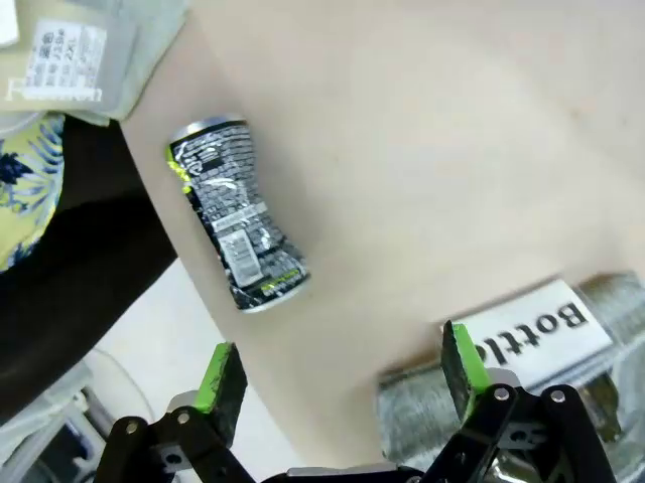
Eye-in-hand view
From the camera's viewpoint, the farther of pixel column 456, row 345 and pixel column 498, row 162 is pixel column 498, row 162.
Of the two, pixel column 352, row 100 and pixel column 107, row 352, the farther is pixel column 107, row 352.
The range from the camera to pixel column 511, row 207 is 24 centimeters.
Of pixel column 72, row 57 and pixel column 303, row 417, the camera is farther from pixel column 303, row 417.
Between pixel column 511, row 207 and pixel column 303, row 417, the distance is 24 centimeters.
